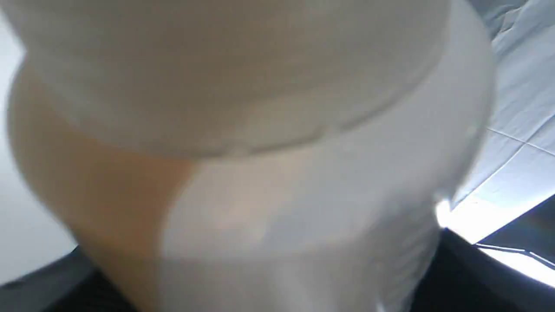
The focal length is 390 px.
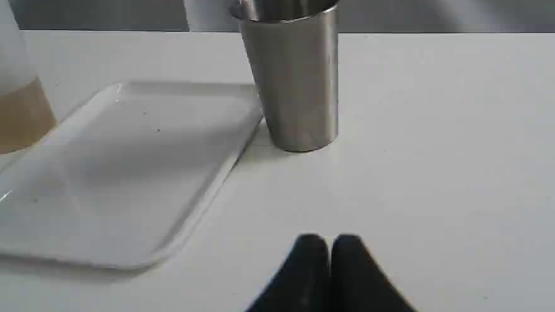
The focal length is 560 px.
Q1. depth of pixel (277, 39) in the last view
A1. About 424 millimeters

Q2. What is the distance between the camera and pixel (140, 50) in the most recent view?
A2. About 724 millimeters

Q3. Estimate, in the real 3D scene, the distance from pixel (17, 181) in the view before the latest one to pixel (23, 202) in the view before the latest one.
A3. About 28 millimeters

